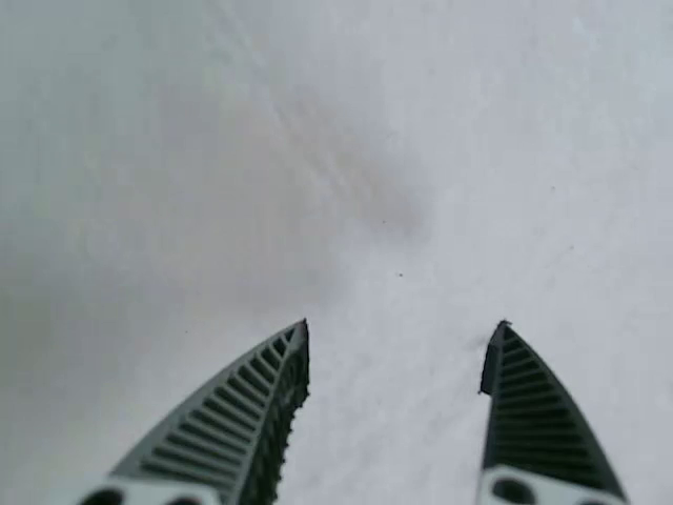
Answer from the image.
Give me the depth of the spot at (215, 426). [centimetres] I'd say 9.0 centimetres.
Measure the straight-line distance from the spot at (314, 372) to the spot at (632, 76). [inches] Somewhere around 5.9 inches.
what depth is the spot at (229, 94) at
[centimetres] I'd estimate 14.2 centimetres.
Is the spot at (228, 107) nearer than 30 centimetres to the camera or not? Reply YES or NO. YES
